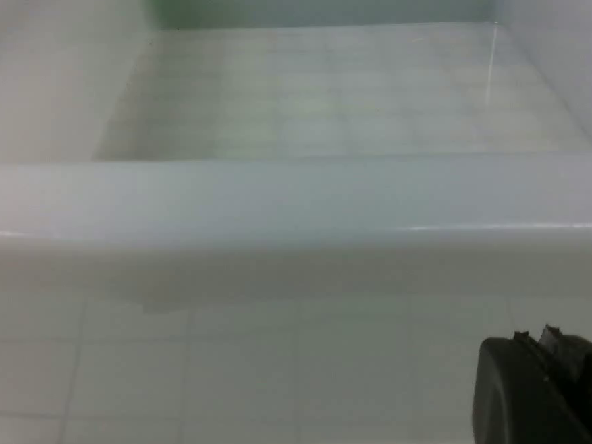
(1) Say the depth of the spot at [292, 67]. Give it in centimetres.
Solution: 52.8
(2) Say the depth of the spot at [42, 181]. Give it in centimetres.
Solution: 13.0
(3) Say the depth of the spot at [266, 112]. Give it in centimetres.
Solution: 46.5
